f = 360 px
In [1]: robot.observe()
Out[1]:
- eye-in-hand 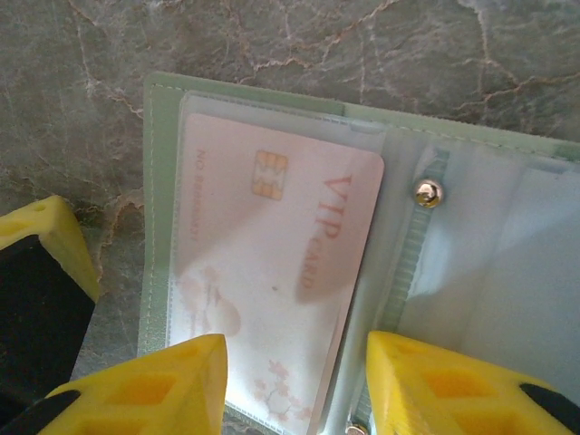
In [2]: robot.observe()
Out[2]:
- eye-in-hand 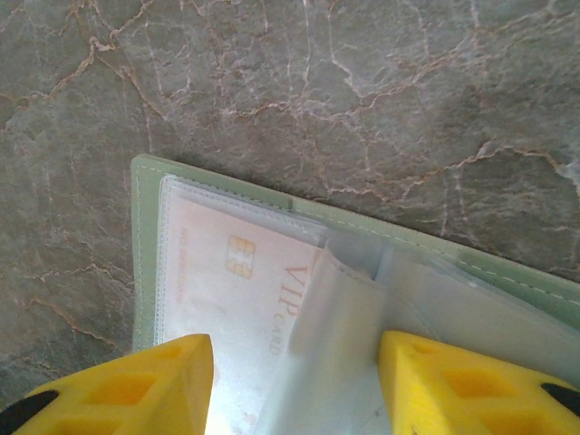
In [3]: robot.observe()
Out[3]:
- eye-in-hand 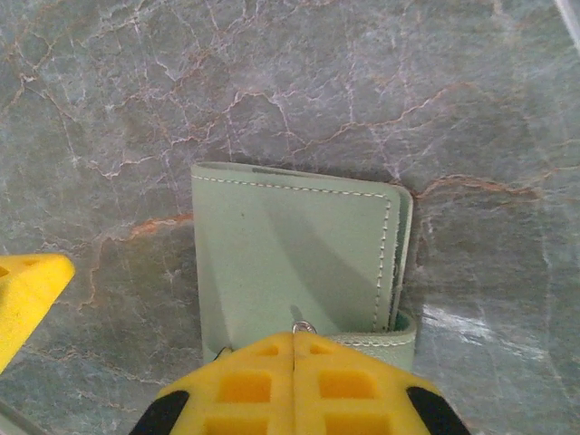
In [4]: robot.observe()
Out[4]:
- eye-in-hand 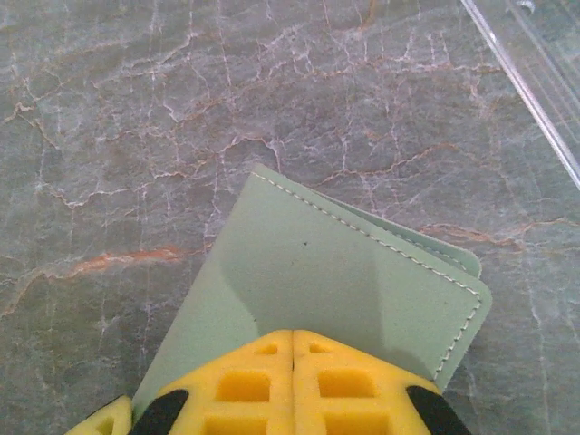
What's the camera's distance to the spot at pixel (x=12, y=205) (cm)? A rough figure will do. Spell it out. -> Seventeen centimetres
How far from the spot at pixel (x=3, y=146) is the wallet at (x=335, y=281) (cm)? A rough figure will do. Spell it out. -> Nineteen centimetres
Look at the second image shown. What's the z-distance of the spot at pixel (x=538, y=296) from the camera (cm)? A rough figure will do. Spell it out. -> Eight centimetres
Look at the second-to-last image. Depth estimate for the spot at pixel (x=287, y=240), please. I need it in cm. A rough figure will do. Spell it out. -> Twelve centimetres
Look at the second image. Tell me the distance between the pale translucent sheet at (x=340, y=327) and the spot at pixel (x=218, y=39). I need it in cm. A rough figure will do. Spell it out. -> Nine centimetres
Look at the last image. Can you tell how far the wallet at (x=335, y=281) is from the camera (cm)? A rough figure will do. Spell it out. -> Nine centimetres
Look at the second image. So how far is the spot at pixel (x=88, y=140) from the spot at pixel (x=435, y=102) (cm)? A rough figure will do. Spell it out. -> Thirteen centimetres
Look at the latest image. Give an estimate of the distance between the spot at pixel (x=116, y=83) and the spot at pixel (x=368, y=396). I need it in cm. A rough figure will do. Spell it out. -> Seventeen centimetres
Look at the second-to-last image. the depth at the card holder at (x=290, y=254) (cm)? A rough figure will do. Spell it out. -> Twelve centimetres
